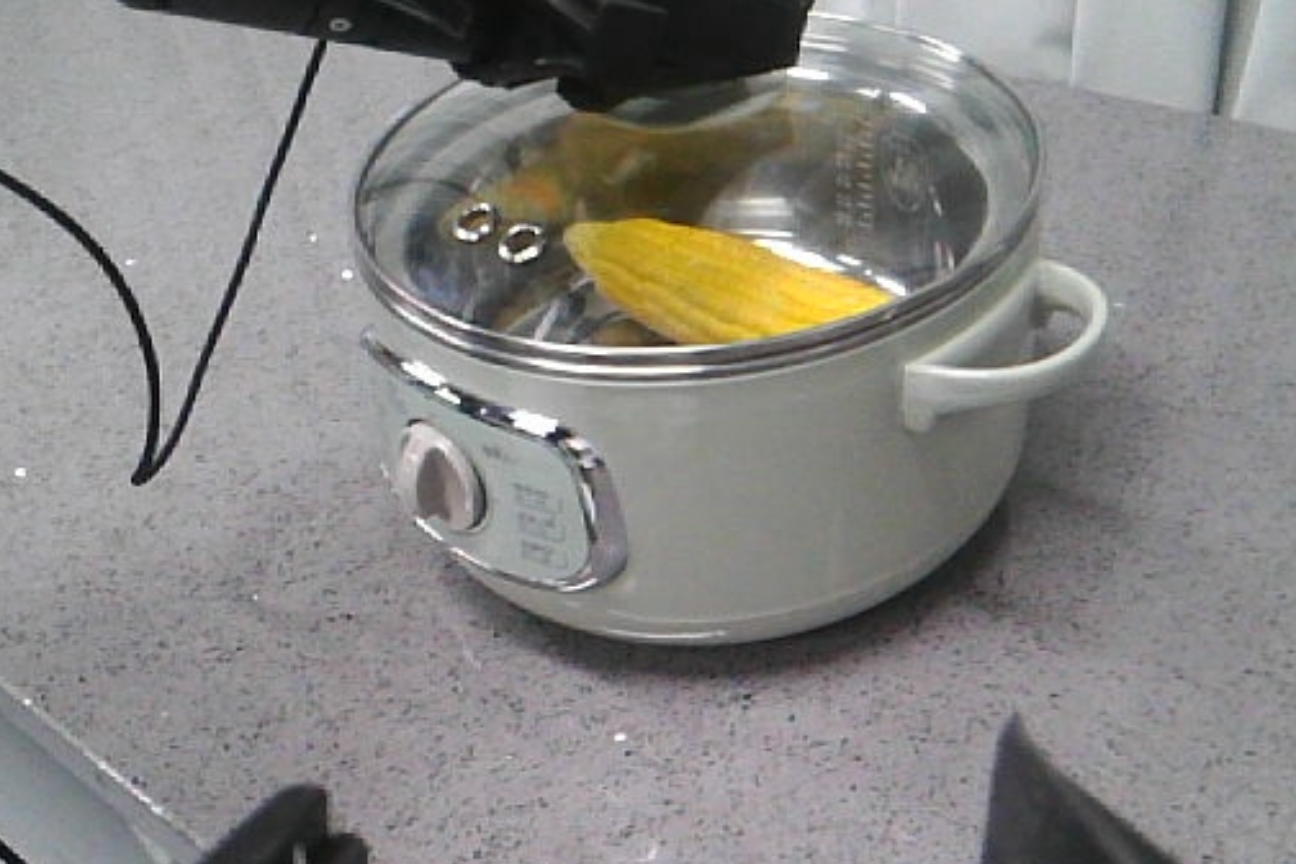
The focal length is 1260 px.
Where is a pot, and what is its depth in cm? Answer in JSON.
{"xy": [644, 487], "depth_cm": 37.9}
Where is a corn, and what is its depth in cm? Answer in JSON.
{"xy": [703, 286], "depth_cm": 47.4}
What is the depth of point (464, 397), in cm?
38.8
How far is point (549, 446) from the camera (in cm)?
37.6
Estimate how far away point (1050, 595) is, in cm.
46.2
